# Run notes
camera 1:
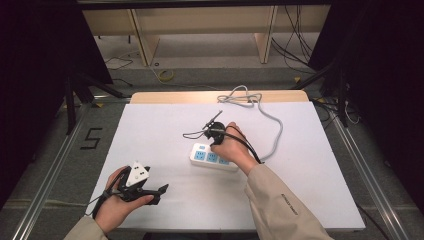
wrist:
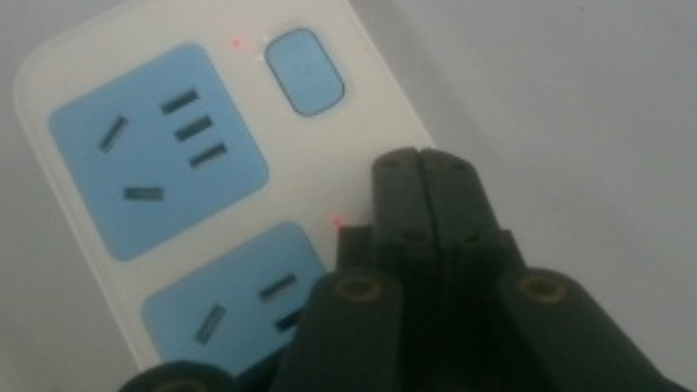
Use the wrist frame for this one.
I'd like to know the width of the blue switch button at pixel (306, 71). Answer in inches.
0.5 inches

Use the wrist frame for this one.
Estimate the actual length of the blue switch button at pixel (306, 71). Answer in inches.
0.7 inches

